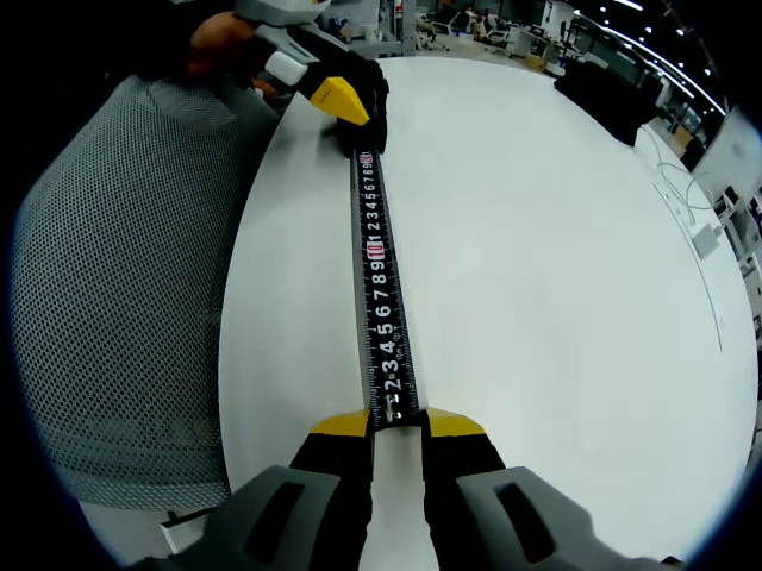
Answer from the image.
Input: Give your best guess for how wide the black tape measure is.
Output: I'd estimate 1.0 inches.
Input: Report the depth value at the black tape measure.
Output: It's roughly 5.1 inches from the lens.
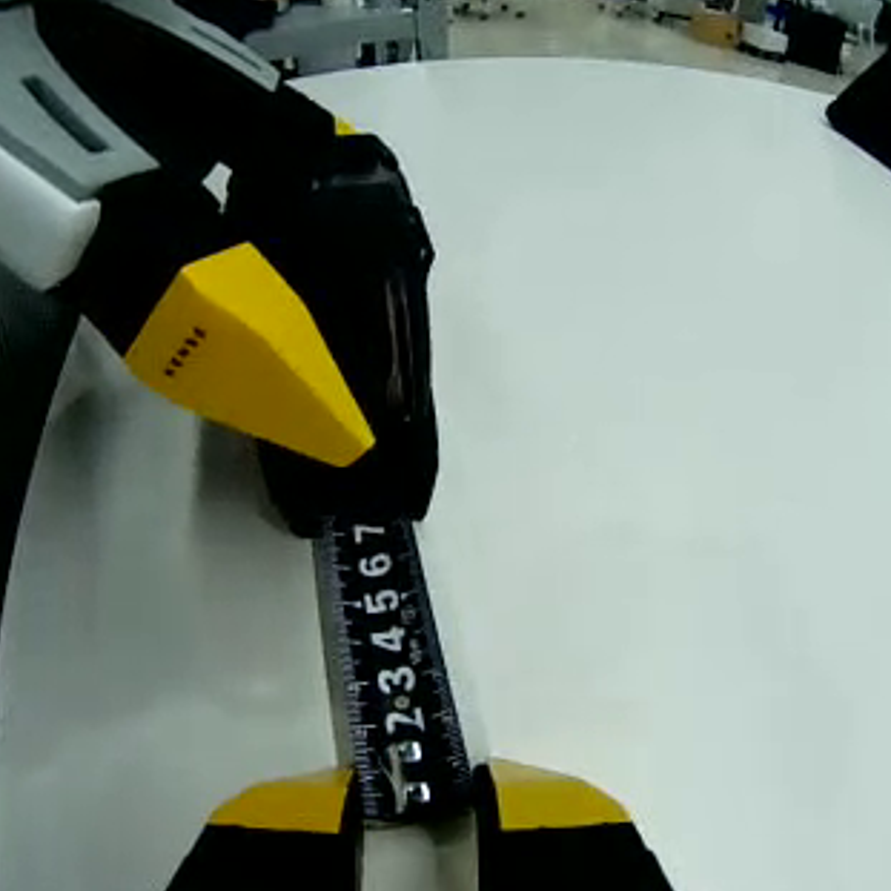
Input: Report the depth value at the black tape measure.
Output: It's roughly 5.0 inches from the lens.
